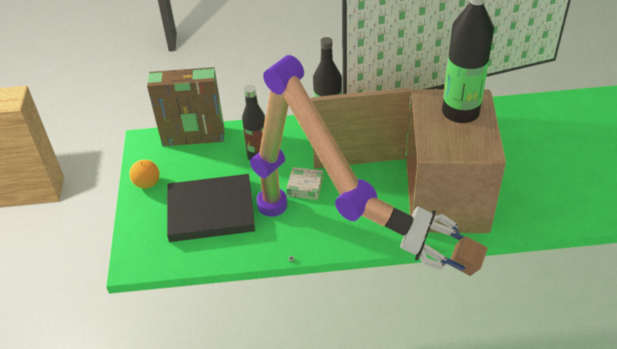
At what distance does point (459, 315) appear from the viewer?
95.38 inches

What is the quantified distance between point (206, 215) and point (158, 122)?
32.4 cm

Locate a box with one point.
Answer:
[209, 208]

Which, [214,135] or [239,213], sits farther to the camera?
[214,135]

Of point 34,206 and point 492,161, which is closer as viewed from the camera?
point 492,161

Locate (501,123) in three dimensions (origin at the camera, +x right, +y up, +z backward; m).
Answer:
(0.536, 0.142, -2.003)

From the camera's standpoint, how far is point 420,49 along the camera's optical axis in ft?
5.85

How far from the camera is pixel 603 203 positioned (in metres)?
1.78

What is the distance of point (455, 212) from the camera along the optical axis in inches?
66.27

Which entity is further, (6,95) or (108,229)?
(108,229)

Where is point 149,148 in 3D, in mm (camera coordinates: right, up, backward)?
(-437, 71, -1986)

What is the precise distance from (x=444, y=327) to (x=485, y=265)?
308 mm

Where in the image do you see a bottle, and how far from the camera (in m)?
[252, 122], 1.829 m

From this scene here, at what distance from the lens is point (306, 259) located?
1696mm

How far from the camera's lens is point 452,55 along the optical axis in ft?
5.11

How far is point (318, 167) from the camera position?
1902 mm

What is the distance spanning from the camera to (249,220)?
1.75 m

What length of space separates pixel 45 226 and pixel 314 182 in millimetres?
1406

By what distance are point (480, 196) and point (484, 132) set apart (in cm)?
14.6
